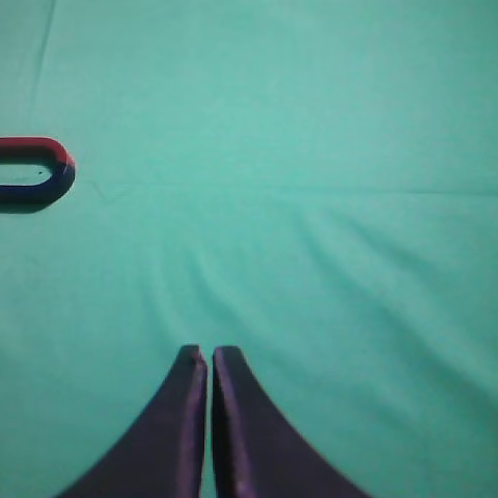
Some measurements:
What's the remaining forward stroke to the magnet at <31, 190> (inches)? Around 13.9 inches forward.
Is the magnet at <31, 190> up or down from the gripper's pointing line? You'd move down.
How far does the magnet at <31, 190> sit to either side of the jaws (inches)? It's 6.1 inches left.
